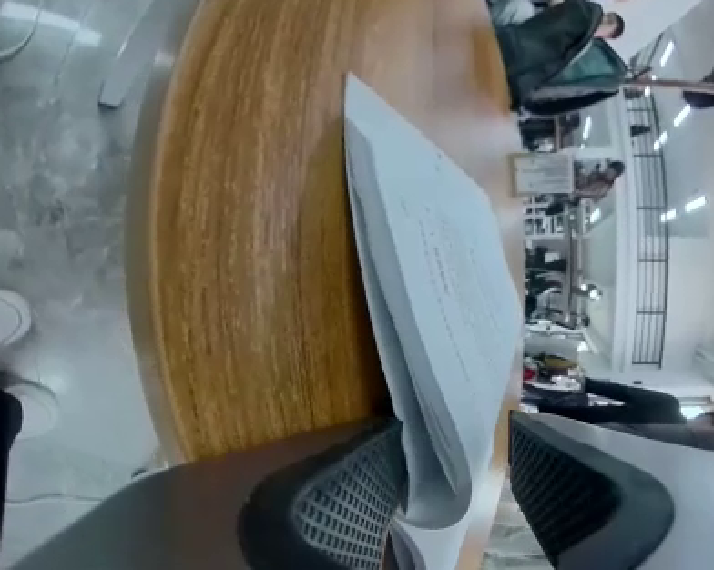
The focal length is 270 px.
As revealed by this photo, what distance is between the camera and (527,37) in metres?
0.495

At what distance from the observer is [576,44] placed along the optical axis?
37.7cm

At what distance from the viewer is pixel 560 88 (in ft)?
1.605

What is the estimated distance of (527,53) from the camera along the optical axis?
0.495 meters
